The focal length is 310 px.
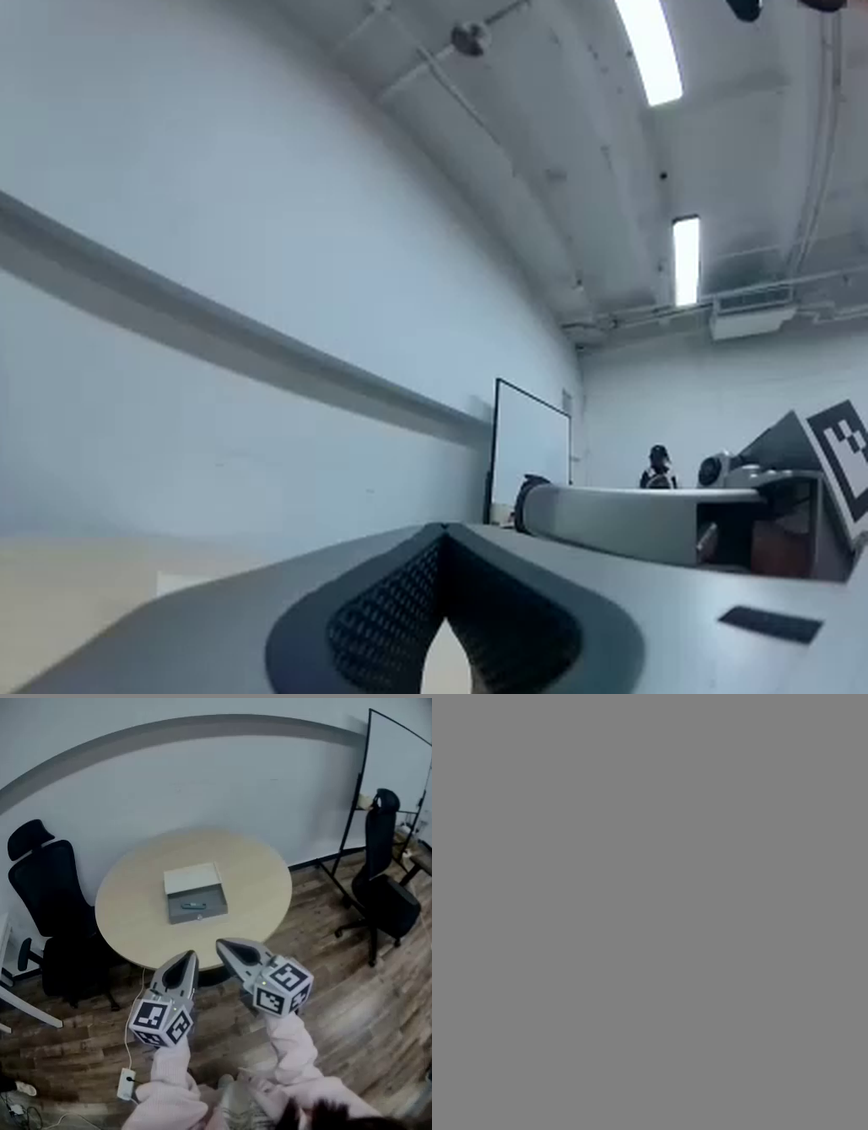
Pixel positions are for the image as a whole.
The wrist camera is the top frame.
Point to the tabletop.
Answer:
(55, 598)

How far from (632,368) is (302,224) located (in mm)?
4120

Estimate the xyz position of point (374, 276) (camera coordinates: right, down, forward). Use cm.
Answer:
(-27.6, -32.0, 141.4)

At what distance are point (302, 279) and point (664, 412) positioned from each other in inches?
160.78

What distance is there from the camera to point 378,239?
4.889ft

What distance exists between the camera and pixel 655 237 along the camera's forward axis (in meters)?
2.569

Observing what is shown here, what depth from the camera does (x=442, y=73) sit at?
1442mm

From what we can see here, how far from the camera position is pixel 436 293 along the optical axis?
5.841 ft

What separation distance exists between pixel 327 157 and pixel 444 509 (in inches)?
75.63

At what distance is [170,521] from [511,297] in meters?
2.588

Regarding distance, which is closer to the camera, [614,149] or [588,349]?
[614,149]

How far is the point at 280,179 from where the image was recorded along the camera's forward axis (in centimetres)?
111.1

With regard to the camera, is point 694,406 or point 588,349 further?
point 588,349

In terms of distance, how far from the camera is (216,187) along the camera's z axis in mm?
899

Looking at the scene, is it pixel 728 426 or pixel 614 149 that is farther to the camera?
pixel 728 426

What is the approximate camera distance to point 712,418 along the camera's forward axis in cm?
292.8

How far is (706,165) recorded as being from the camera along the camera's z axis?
1.906 meters

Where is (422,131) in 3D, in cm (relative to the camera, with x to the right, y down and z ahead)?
(-9.7, -148.7, 194.8)
